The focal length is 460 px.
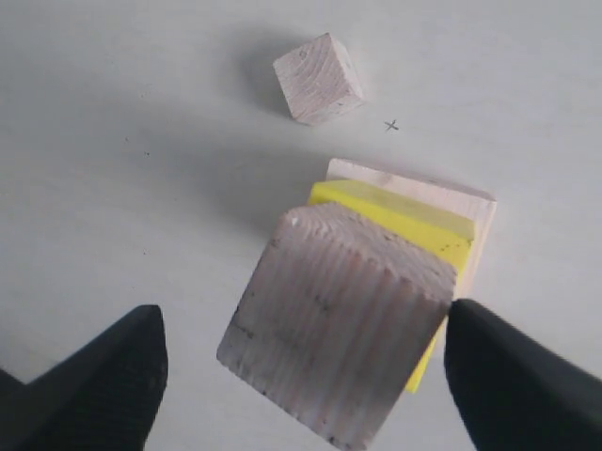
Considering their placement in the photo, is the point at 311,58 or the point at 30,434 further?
the point at 311,58

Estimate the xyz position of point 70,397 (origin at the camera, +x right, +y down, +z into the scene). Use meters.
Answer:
(-0.037, 0.031, 0.076)

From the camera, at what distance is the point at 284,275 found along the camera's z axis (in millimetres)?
133

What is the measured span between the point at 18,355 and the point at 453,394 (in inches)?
17.63

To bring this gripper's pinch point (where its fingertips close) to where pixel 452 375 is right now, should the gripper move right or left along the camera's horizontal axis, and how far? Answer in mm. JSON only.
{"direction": "right", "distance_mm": 36}

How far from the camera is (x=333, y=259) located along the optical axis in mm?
127

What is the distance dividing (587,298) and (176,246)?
0.919ft

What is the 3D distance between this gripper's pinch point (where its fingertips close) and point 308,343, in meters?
0.012

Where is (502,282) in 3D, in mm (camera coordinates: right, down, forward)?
(124, 47, 285)

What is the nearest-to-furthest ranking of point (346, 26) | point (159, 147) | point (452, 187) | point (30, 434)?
1. point (30, 434)
2. point (452, 187)
3. point (346, 26)
4. point (159, 147)

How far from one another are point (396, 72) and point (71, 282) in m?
0.320

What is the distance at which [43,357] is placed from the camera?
1.390 ft

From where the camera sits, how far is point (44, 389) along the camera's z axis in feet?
0.259

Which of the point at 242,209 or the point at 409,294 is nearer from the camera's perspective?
the point at 409,294

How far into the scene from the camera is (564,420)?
71mm

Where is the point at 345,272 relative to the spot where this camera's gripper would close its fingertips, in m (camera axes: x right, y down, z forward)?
(0.011, -0.015, 0.006)

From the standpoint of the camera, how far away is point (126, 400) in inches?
3.81

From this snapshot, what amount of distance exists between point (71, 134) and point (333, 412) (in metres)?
0.352

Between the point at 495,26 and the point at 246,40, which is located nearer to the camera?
the point at 495,26

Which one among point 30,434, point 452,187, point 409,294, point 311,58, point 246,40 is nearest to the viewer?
point 30,434

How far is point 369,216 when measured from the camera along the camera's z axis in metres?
0.169

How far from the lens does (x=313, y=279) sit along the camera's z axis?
0.425ft

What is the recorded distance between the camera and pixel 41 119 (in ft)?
1.327

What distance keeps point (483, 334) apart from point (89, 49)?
386 mm

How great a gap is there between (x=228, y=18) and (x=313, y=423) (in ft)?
0.952

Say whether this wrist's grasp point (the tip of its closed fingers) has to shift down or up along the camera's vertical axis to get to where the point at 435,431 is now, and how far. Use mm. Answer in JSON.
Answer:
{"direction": "down", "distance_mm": 114}

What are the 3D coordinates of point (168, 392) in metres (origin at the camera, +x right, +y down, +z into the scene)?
(-0.106, 0.151, 0.378)
